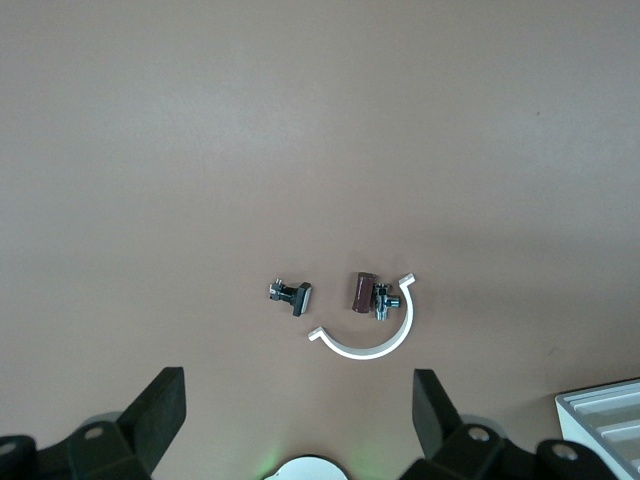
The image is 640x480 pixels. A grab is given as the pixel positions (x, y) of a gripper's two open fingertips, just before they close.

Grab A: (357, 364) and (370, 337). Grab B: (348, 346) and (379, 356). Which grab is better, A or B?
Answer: A

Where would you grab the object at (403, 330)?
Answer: [[365, 336], [384, 363]]

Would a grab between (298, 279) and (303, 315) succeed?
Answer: Yes

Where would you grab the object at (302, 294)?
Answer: [[298, 319], [300, 275]]

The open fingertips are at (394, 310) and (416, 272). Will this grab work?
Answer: No

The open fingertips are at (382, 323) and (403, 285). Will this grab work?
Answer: No

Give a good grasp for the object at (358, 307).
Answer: [[365, 317], [383, 277]]

